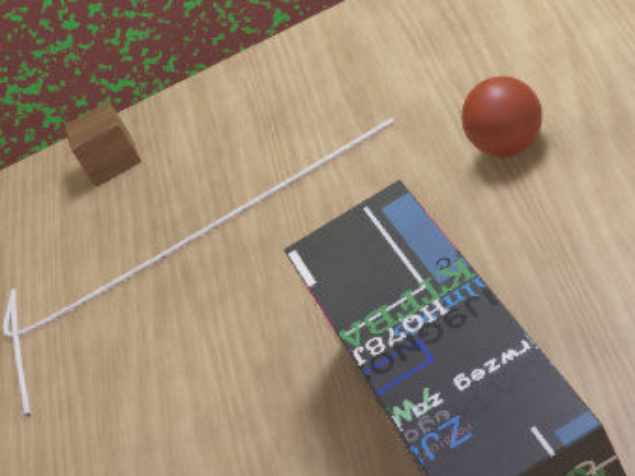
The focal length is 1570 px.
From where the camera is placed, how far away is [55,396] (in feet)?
2.794

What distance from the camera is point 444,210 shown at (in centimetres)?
82.7

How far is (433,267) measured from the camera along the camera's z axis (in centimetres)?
68.4

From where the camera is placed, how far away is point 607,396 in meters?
0.680

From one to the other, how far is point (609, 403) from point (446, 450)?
11.0 cm

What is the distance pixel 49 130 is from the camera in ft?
4.100

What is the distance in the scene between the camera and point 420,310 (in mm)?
666

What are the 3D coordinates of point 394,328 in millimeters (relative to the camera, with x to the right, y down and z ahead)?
(33, 39, 664)

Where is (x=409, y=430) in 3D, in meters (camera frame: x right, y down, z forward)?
(0.036, 0.076, 0.615)

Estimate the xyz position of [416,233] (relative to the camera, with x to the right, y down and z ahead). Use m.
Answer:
(0.045, -0.002, 0.707)

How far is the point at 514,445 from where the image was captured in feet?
1.920

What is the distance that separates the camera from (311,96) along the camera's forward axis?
97.0cm

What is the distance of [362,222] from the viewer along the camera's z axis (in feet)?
2.396
